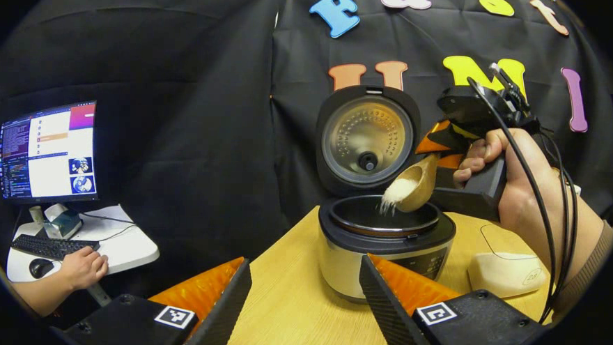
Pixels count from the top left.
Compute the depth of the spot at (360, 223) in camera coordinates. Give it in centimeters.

Approx. 31.0 cm

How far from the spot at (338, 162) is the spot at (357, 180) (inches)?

Approx. 2.3 in

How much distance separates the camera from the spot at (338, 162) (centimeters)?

Approx. 44.9 cm

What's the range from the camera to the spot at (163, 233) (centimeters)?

Approx. 74.2 cm

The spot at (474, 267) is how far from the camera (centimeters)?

Approx. 28.7 cm

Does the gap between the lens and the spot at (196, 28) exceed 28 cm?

Yep

